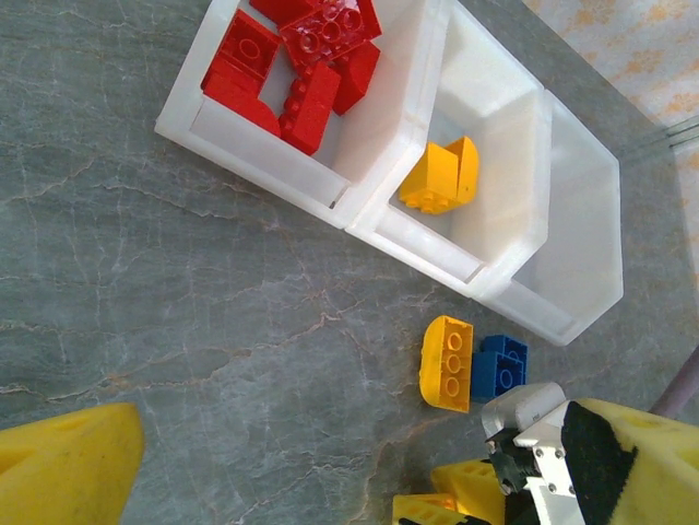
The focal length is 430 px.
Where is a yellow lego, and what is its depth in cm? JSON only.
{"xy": [448, 347], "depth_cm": 30.9}
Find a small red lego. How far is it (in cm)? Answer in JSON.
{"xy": [355, 66], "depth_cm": 29.4}
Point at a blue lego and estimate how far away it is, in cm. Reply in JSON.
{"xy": [498, 371], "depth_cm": 30.7}
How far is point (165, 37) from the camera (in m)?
0.259
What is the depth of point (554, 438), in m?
0.182
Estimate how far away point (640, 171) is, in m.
0.649
